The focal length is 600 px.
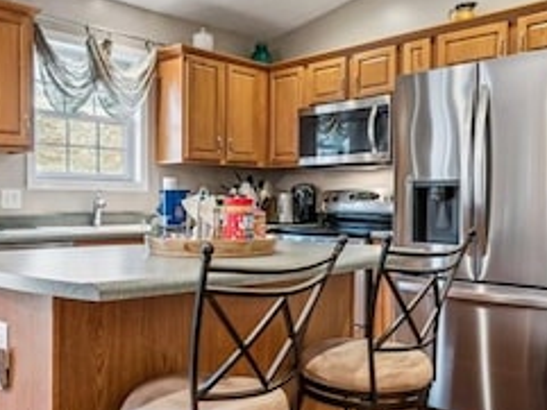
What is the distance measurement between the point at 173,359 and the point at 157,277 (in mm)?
391

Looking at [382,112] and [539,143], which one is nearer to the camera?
[539,143]

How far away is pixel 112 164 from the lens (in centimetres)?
427

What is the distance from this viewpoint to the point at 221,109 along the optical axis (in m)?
4.51

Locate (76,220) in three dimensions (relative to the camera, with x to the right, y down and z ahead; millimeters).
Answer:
(-1359, 107, 3957)

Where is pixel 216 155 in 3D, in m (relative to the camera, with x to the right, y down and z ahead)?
(-0.45, -0.38, 4.49)

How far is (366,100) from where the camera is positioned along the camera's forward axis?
4.19 meters

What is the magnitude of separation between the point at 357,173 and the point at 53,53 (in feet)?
7.89

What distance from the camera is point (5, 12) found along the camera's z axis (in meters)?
3.18

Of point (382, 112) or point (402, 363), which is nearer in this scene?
point (402, 363)

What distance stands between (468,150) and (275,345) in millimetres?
1783

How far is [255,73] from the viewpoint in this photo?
15.8ft

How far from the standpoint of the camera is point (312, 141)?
4.55 m

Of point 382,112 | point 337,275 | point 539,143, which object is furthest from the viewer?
point 382,112

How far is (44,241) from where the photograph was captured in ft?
10.1

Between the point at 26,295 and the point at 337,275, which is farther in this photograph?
the point at 337,275

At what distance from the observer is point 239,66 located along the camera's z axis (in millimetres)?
4669

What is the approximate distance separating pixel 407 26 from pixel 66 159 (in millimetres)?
2610

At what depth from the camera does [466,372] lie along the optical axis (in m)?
3.23

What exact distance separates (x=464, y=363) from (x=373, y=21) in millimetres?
2648

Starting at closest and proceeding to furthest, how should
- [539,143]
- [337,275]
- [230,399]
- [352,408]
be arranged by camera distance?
[230,399], [352,408], [337,275], [539,143]

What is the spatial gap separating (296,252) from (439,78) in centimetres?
176

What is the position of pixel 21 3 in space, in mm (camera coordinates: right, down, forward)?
(-1504, -1197, 3407)
